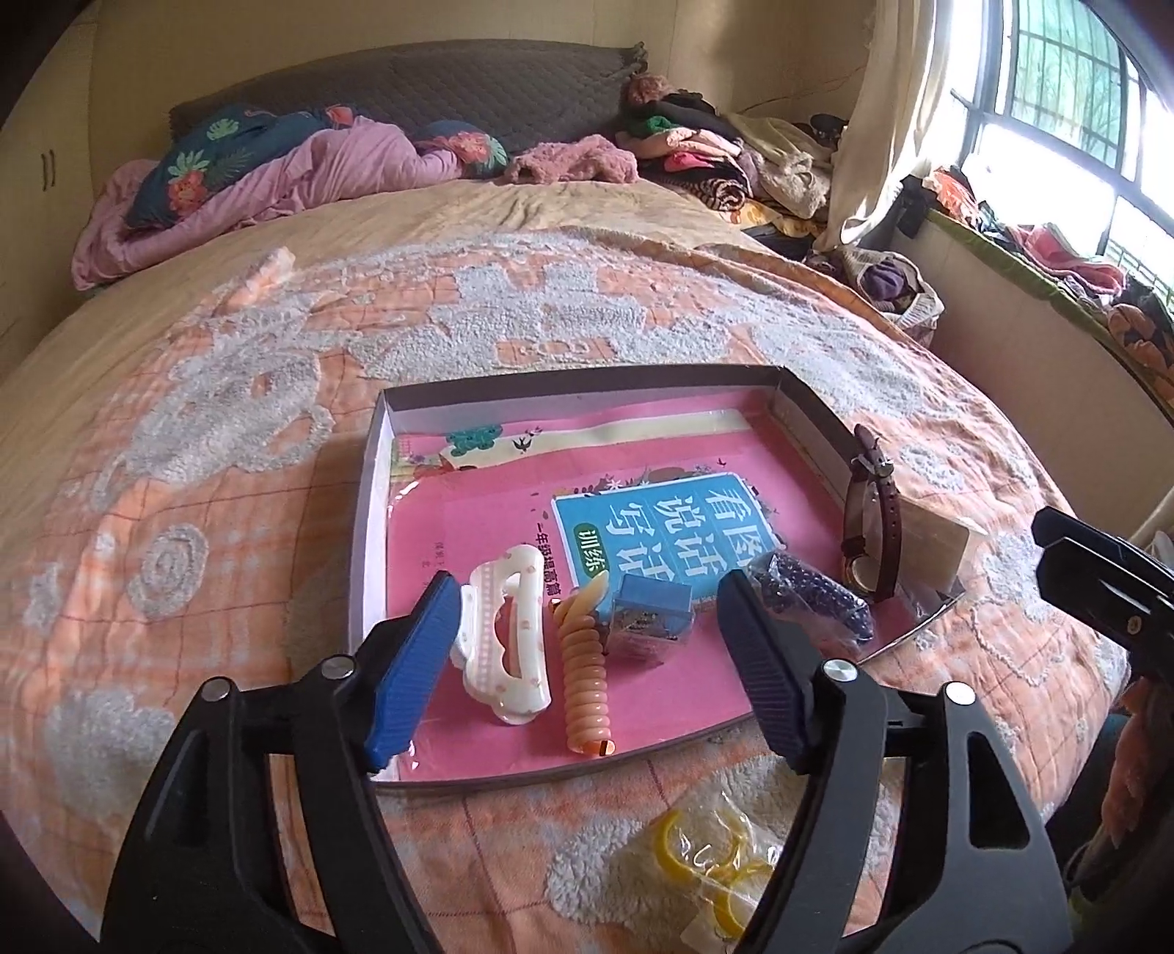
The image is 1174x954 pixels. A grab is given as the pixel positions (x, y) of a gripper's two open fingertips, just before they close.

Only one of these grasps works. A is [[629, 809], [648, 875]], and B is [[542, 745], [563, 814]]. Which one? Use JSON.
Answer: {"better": "B", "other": "misses"}

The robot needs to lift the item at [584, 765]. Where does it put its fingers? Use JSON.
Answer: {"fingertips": [[566, 746], [583, 804]]}

